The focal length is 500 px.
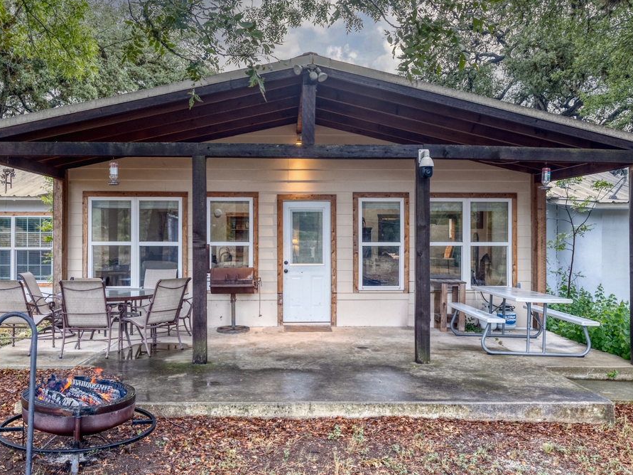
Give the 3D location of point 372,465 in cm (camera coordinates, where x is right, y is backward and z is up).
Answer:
(38, -353, -155)

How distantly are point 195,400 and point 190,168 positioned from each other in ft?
12.6

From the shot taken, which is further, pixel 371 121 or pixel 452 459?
pixel 371 121

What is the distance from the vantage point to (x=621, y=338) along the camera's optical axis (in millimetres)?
6161

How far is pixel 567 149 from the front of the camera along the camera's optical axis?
5348 millimetres

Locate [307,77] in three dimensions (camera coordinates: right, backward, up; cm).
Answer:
(-10, -495, 159)

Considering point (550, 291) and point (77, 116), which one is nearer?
point (77, 116)

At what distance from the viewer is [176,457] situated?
3550 mm

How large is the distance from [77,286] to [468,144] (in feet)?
16.8

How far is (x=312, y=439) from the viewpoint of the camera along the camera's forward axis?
3.97 meters

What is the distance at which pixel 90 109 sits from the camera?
15.8ft

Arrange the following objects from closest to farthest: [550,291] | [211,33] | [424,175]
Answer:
1. [211,33]
2. [424,175]
3. [550,291]

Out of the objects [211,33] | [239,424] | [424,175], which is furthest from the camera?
[424,175]

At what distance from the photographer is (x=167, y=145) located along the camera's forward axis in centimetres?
507

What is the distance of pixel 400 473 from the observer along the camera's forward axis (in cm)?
342

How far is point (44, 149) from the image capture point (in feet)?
16.1

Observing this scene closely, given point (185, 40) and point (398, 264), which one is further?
point (398, 264)

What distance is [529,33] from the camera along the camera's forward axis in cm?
988

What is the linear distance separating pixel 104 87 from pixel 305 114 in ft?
29.4

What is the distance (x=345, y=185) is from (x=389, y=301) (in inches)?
72.9

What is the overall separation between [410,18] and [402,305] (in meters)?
5.04

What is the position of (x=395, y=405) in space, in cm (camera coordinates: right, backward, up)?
(66, -432, -141)

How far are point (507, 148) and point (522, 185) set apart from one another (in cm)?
245
